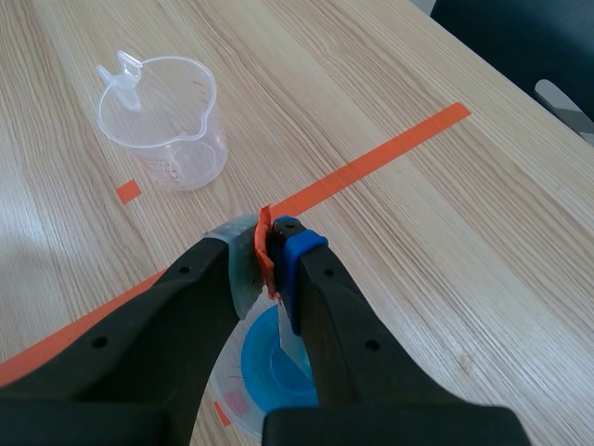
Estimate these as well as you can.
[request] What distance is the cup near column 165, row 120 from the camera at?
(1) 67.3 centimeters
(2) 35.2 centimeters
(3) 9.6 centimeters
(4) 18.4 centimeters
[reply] 2
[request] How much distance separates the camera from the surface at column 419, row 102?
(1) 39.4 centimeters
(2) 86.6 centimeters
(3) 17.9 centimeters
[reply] 1
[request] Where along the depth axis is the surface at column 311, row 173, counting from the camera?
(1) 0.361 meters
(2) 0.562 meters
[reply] 1
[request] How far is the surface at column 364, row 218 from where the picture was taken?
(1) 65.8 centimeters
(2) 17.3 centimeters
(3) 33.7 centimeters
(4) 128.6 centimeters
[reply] 3
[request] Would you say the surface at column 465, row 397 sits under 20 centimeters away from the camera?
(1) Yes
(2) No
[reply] 2
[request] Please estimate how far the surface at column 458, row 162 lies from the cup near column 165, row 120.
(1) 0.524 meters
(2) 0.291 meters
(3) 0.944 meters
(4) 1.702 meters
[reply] 2
